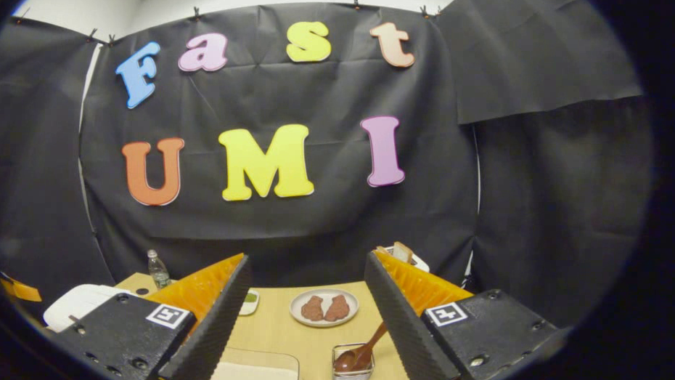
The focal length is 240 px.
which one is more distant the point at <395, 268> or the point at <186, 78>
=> The point at <186, 78>.
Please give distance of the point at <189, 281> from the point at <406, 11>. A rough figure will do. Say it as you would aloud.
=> One hundred fifty-three centimetres.
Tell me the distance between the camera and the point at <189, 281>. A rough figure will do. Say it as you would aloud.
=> Ten centimetres.
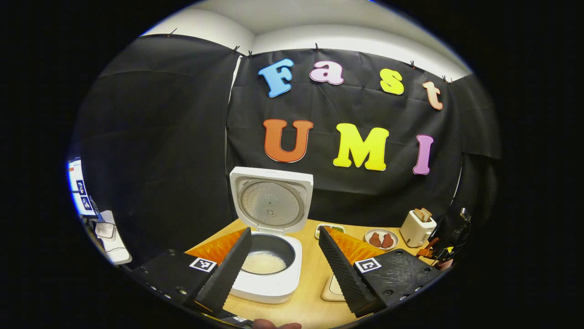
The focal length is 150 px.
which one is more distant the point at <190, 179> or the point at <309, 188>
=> The point at <190, 179>.
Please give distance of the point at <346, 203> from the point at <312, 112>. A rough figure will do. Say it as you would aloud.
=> Sixty-five centimetres.
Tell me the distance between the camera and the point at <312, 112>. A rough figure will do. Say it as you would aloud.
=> Eighty centimetres.
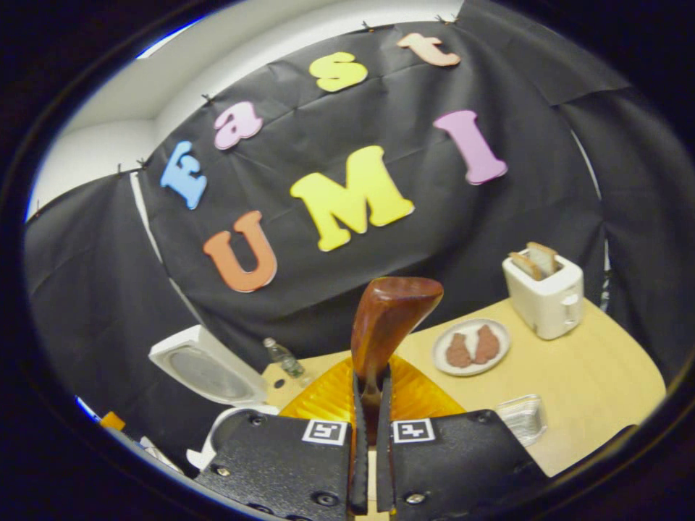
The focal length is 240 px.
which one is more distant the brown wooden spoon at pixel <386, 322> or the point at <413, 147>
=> The point at <413, 147>.
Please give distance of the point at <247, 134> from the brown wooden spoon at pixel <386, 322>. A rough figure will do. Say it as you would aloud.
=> Ninety-eight centimetres.
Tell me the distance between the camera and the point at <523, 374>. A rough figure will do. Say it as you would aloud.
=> Thirty-two centimetres.
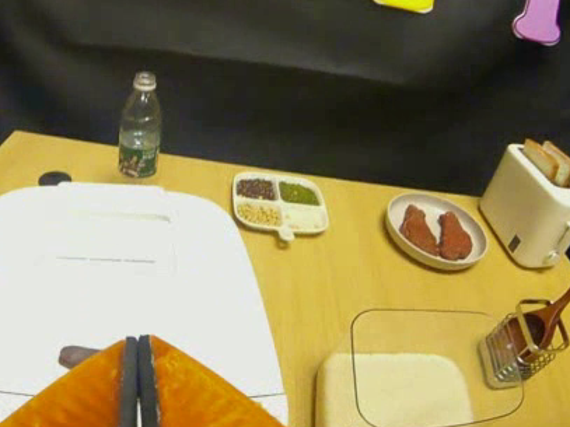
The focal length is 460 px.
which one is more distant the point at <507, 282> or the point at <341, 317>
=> The point at <507, 282>.
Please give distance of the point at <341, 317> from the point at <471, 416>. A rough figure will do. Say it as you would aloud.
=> Twenty-two centimetres.
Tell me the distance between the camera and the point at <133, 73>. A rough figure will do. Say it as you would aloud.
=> Seventy-three centimetres.
